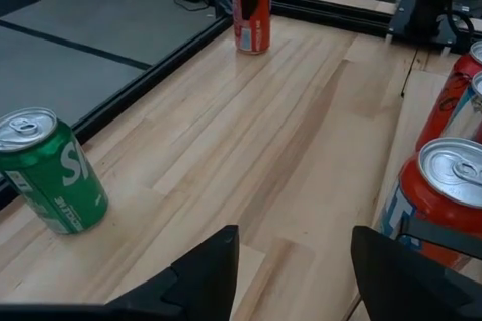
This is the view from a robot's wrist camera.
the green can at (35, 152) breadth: 6.5 cm
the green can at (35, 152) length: 12.9 cm
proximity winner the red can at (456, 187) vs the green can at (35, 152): the red can
